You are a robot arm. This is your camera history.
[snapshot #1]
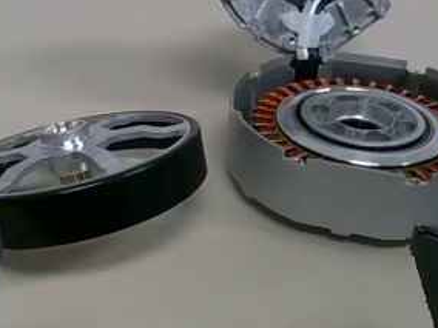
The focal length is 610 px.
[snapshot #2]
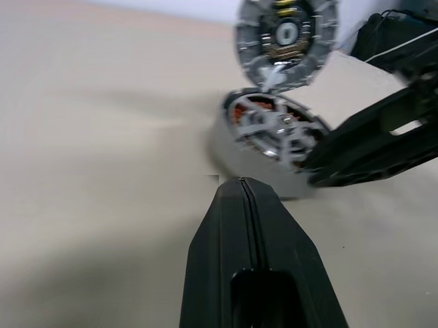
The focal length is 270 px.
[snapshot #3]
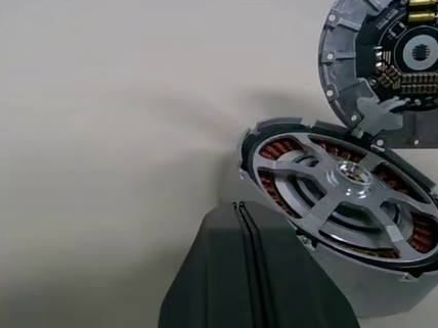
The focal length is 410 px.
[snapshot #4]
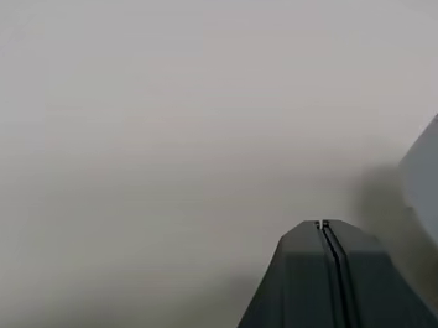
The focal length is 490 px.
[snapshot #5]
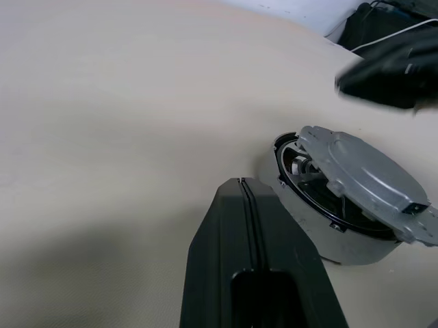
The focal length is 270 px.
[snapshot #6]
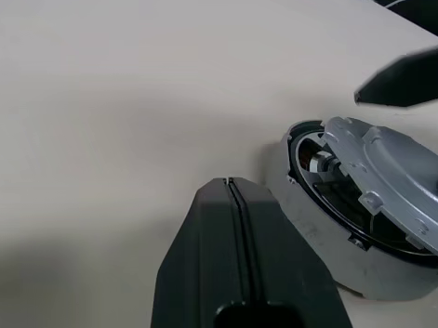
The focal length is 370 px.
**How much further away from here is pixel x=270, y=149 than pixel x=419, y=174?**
about 5.9 cm

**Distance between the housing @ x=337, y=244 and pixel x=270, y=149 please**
about 7.1 cm

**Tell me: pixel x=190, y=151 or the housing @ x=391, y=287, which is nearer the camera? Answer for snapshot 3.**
the housing @ x=391, y=287

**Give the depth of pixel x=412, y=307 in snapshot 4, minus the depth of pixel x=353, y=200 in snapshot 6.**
-8.2 cm

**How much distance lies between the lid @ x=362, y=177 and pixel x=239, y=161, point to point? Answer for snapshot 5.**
about 8.0 cm

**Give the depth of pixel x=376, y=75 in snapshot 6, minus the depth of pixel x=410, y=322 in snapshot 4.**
13.7 cm

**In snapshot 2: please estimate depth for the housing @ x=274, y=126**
about 18.7 cm

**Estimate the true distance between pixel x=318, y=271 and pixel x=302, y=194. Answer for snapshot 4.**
about 9.7 cm

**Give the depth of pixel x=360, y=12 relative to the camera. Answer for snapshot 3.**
about 17.2 cm

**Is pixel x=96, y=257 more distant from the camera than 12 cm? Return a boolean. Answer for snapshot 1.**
true

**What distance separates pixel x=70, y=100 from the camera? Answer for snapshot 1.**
about 25.9 cm

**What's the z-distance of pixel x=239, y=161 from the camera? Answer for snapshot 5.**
about 18.1 cm

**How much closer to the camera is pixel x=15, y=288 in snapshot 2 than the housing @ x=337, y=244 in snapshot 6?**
4.5 cm

